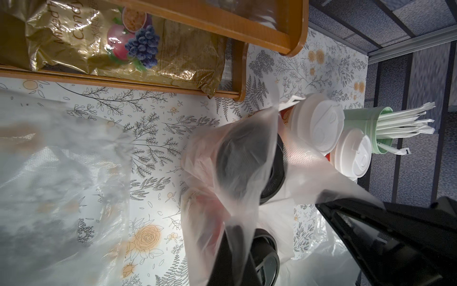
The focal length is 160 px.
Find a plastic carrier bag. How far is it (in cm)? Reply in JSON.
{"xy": [65, 156], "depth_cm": 22.7}
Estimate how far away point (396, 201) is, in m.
0.596
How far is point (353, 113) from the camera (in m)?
0.400
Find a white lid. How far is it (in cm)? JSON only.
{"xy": [318, 114], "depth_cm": 20.6}
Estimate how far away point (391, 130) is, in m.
0.387
